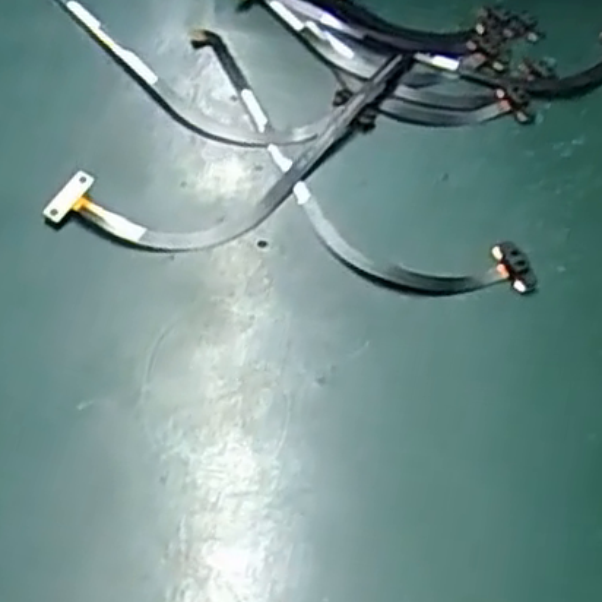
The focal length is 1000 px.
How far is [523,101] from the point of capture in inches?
8.00

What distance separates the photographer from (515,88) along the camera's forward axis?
0.206 m

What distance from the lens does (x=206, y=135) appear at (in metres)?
0.193

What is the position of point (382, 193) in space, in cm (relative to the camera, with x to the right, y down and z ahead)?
(1.6, -2.1, 19.2)

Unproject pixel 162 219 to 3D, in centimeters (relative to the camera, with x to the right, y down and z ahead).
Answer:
(-2.5, -1.5, 17.9)

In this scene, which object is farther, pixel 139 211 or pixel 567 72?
pixel 567 72

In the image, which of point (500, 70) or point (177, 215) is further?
point (500, 70)

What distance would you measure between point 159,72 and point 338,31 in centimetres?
4.0

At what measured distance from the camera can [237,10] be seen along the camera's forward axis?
21.6 centimetres

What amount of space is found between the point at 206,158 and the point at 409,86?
0.045 meters

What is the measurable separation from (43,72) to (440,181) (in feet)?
0.269

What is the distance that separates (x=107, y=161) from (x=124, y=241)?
0.019m

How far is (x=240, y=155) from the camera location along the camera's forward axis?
0.190 m

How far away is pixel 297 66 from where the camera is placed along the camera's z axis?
0.675 ft

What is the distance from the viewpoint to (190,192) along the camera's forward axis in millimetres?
184

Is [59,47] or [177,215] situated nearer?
[177,215]

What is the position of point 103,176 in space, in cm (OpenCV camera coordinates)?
(-3.6, -2.3, 18.4)

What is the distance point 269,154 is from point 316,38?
0.119 ft

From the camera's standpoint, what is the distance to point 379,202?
0.191 metres

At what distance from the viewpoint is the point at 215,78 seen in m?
0.201

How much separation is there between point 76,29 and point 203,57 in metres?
0.027
